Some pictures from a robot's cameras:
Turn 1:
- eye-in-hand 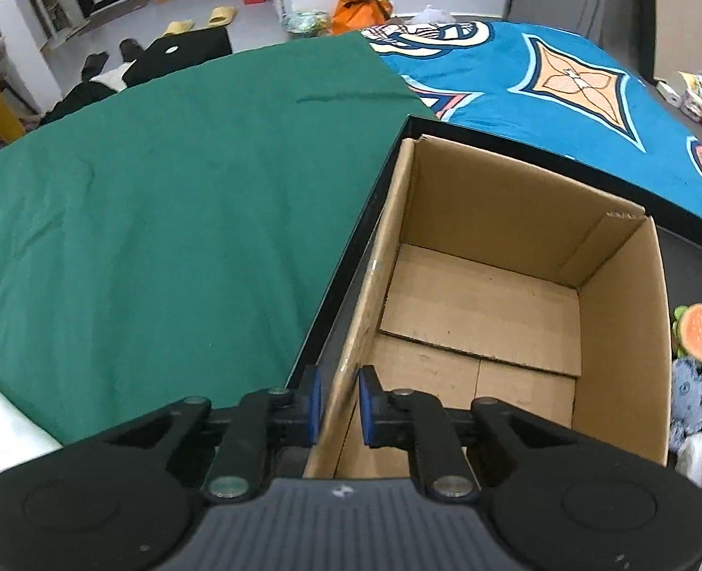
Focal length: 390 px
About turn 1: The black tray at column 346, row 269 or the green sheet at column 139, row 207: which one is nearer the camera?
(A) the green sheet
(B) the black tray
B
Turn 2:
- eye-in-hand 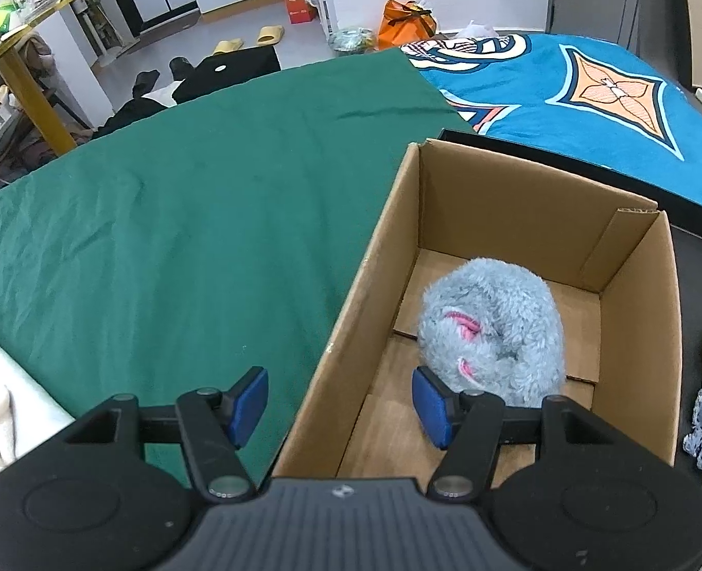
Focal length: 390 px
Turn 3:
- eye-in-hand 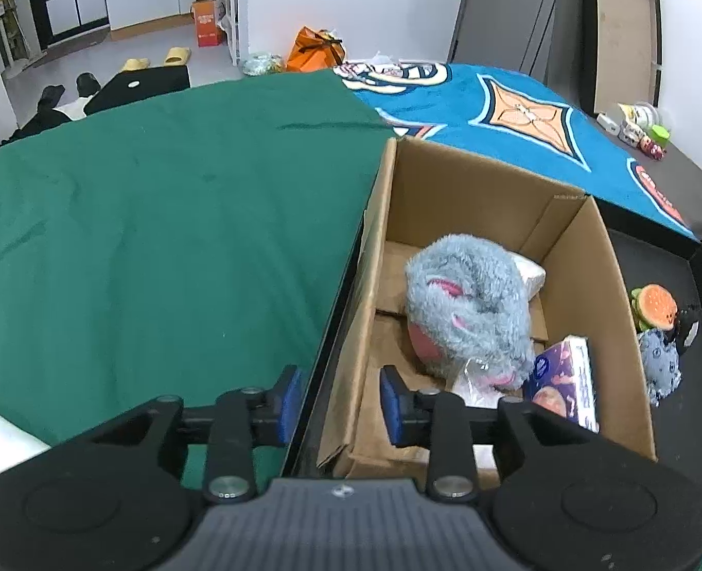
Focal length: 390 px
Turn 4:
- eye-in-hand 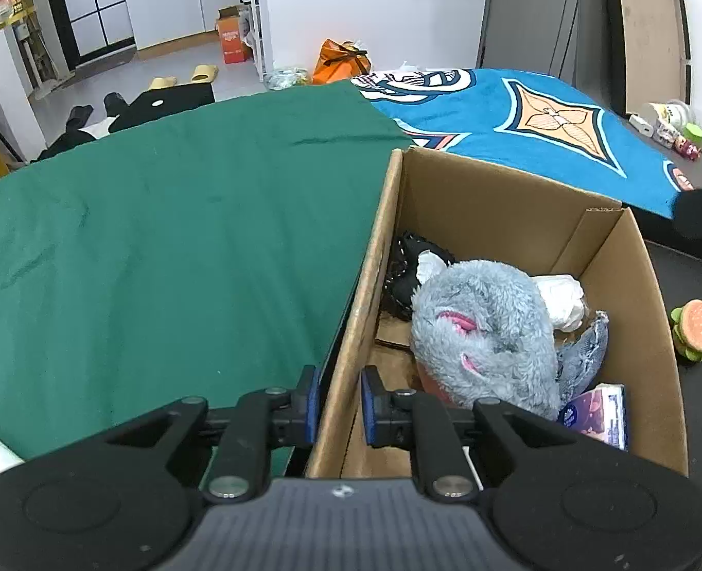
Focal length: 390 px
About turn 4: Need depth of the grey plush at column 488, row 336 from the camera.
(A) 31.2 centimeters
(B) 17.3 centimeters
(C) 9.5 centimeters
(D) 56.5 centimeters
B
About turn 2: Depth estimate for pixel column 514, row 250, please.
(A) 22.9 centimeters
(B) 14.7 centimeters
A
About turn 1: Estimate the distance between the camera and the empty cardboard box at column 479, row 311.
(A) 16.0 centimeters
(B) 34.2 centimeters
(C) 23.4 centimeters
C
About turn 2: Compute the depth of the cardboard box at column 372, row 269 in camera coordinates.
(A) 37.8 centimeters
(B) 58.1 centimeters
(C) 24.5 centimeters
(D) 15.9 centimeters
D
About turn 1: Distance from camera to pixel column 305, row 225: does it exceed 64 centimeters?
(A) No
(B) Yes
A
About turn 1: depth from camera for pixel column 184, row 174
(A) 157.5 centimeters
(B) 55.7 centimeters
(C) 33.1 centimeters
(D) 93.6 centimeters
C
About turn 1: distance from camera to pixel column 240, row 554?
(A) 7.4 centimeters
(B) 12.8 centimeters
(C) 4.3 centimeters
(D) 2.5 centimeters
C
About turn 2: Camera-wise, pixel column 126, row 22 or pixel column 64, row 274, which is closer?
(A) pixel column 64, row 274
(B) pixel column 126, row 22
A
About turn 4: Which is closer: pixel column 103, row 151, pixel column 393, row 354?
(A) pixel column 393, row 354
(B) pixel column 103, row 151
A
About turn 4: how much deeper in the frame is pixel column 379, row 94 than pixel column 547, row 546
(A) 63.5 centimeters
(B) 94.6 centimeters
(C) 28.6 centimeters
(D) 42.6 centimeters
D
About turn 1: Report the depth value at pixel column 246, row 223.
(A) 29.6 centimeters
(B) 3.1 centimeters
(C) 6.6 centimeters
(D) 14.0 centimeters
A
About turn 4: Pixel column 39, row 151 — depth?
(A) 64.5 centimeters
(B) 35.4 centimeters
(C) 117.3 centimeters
C
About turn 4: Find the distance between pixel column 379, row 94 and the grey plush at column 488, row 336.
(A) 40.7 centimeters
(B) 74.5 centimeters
A
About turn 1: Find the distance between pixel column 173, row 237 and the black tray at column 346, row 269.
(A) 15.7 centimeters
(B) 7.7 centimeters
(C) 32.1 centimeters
A
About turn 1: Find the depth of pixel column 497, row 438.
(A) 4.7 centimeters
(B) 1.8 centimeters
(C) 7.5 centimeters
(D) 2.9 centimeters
C
